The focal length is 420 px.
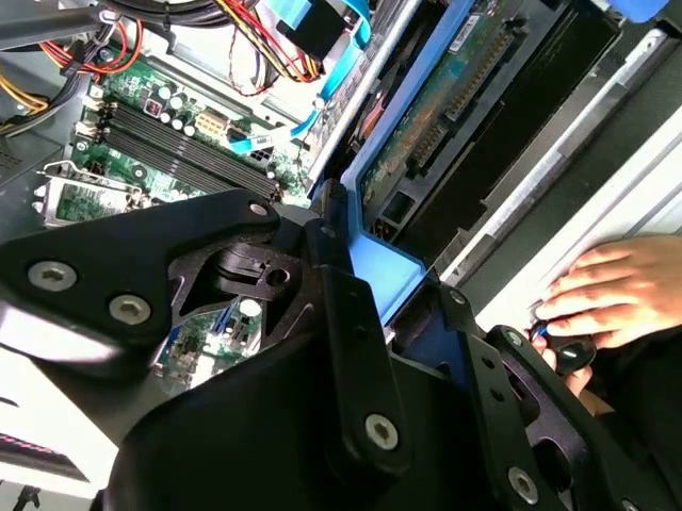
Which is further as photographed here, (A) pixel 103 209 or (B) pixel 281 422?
(A) pixel 103 209

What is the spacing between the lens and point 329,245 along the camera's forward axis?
11.2 cm

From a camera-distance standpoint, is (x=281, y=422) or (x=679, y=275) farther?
(x=679, y=275)

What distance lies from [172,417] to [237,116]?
0.284 metres

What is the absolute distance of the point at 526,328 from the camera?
0.436 m

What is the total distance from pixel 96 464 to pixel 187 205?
5.5 centimetres

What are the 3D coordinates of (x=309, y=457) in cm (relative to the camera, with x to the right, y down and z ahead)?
(-0.5, 3.1, 6.3)

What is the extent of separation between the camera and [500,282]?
0.199 m

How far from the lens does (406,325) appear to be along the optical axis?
0.433 feet

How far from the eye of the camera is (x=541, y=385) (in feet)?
0.345

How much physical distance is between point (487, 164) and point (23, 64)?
33.1 cm

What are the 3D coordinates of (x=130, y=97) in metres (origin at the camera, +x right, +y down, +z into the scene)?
(-0.149, -0.111, 0.298)

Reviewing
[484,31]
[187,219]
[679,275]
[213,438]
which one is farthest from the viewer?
[679,275]

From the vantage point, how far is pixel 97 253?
0.240 feet

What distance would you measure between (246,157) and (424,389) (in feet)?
0.886

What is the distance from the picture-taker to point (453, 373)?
0.323ft

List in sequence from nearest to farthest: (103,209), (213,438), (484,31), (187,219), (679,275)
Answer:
(213,438) < (187,219) < (484,31) < (103,209) < (679,275)

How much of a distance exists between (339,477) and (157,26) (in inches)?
12.33

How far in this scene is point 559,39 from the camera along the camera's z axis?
110 mm

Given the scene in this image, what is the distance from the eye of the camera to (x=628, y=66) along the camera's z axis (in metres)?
0.154

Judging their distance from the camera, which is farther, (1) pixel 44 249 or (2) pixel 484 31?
(2) pixel 484 31

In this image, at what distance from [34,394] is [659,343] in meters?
0.783

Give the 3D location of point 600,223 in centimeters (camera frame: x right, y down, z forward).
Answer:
(24.0, -2.8, 38.4)
